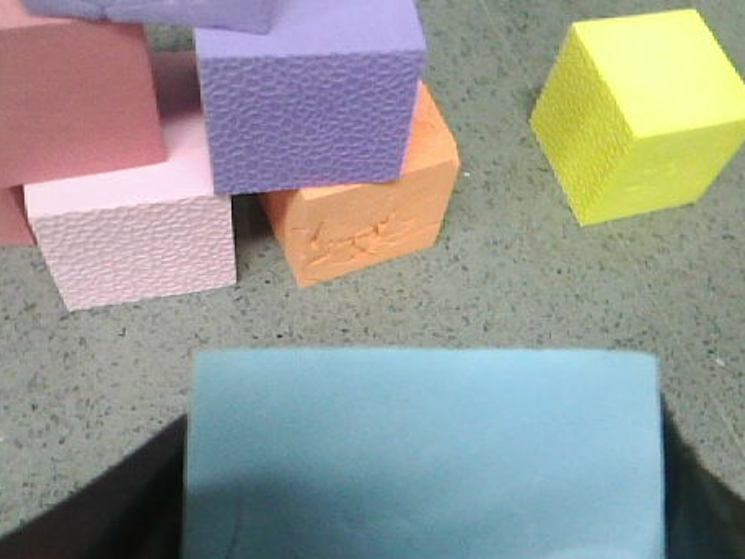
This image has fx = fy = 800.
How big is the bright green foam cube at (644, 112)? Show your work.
Physical span ≈ 9.3 cm
Edge pixels: (598, 20), (689, 203)
Apparent span = √((689 - 598)² + (203 - 20)²) = 204 px
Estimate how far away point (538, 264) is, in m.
0.338
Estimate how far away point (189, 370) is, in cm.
28.7
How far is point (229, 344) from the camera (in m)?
0.294
